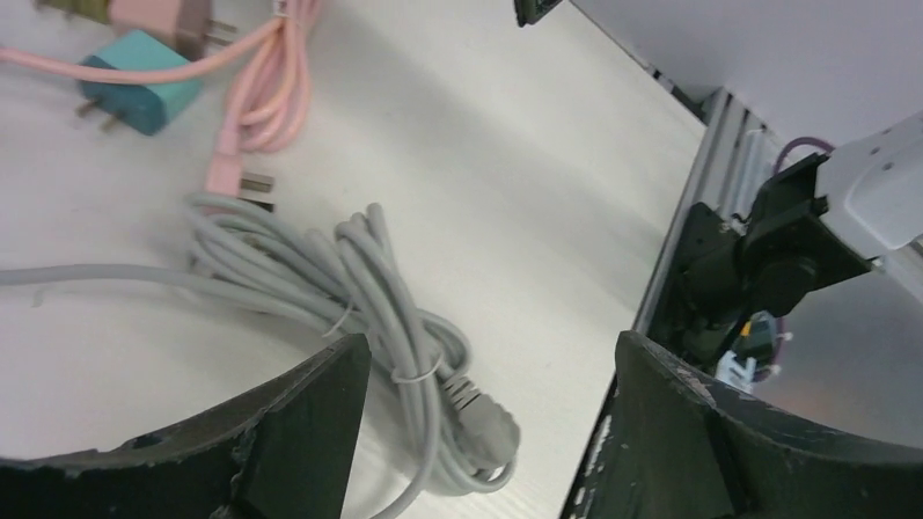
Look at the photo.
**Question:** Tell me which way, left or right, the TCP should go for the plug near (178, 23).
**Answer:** left

